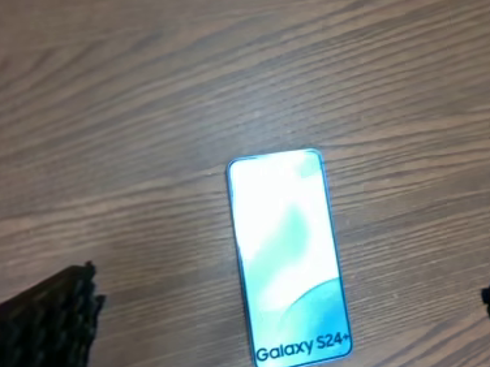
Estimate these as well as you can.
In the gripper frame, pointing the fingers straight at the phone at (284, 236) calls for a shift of 0.003 m right and 0.138 m down.
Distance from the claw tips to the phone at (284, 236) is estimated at 0.234 m.
